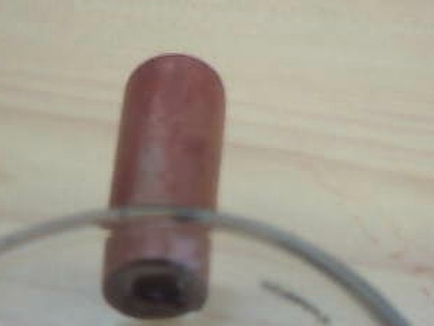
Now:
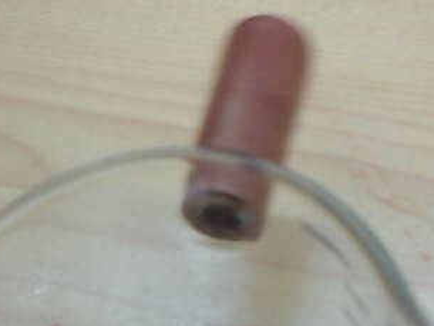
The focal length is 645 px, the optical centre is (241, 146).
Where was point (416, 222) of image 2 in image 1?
[362, 208]
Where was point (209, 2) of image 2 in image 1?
[154, 13]
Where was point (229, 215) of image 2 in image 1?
moved
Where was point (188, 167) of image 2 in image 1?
moved
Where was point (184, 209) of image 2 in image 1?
moved
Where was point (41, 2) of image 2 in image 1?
out of view
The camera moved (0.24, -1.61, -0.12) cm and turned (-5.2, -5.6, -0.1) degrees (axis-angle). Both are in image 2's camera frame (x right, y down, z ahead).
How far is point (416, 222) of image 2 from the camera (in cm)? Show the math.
In image 1: (362, 208)
Lens distortion: small
Without the rotation = (362, 208) rotated by (5.2, 5.6, 0.1) degrees = (428, 150)
Shift in y = 150 − 222 = -72 px
Pixels from centre = 150 − 146 = 4 px
Depth = (focal length × move down − pixels from centre × move ahead) ÷ shift = (645 × (-1.61) − 4 × (-0.12)) ÷ (-72) = (-1038.45 − (-0.48)) ÷ (-72) = -1037.97 ÷ (-72) = 14.4 cm
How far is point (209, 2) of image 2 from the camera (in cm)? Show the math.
In image 1: (154, 13)
Lens distortion: small
Without the rotation = (154, 13) rotated by (5.2, 5.6, 0.1) degrees = (217, -48)
Shift in y = -48 − 2 = -50 px
Pixels from centre = -48 − 146 = -194 px
Depth = (focal length × move down − pixels from centre × move ahead) ÷ shift = (645 × (-1.61) − (-194) × (-0.12)) ÷ (-50) = (-1038.45 − 23.28) ÷ (-50) = -1061.73 ÷ (-50) = 21.2 cm
